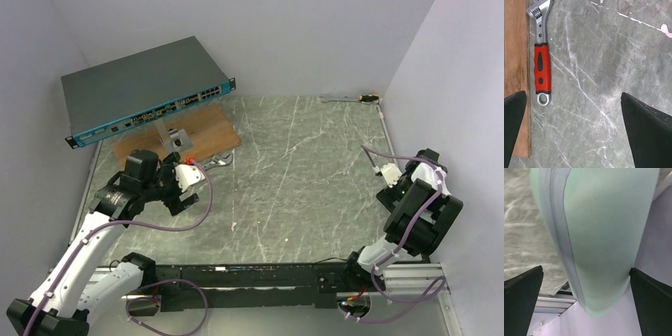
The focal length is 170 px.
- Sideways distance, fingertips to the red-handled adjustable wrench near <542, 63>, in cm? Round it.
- 7 centimetres to the left
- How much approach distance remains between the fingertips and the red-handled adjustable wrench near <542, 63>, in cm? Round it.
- 16 centimetres
